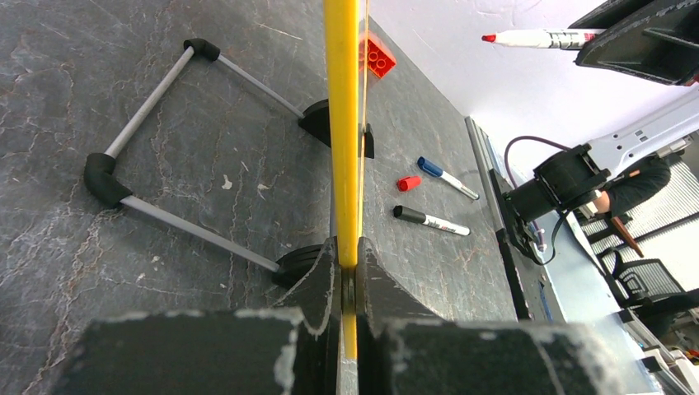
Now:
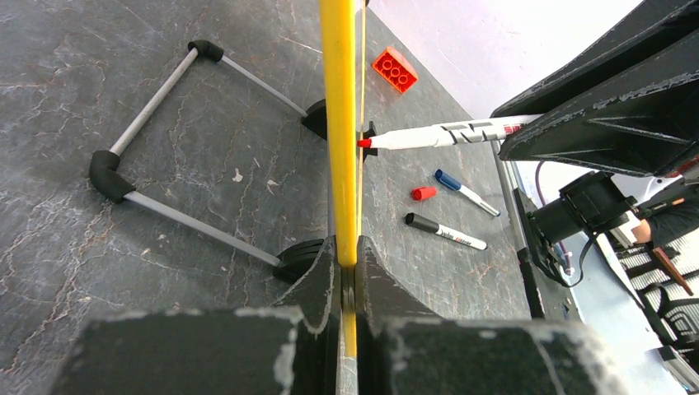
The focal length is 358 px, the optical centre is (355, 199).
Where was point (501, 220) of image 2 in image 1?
[480, 203]
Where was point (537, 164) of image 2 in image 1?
[508, 143]
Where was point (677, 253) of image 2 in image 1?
[630, 219]
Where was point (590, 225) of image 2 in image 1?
[562, 202]
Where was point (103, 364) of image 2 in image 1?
on the gripper
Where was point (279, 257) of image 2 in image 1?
[278, 263]
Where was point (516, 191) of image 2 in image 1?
[491, 172]
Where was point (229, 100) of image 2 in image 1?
[210, 99]
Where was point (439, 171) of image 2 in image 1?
[421, 158]
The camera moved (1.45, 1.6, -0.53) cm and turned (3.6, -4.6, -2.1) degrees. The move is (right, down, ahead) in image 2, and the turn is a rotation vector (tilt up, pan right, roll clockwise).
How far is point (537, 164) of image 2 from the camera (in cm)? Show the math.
Match in image 1: (508, 143)
Lens distortion: small
With the camera's turn undone = (508, 143) rotated by (-3.6, 4.6, 2.1) degrees = (544, 170)
Shift in x = 544 - 537 = 7 px, too small to triangulate
Estimated depth ~ 88.3 cm
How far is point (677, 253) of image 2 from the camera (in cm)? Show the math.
Match in image 1: (630, 219)
Lens distortion: small
With the camera's turn undone = (630, 219) rotated by (-3.6, 4.6, 2.1) degrees = (679, 255)
Shift in x = 679 - 677 = 2 px, too small to triangulate
Estimated depth ~ 317.7 cm
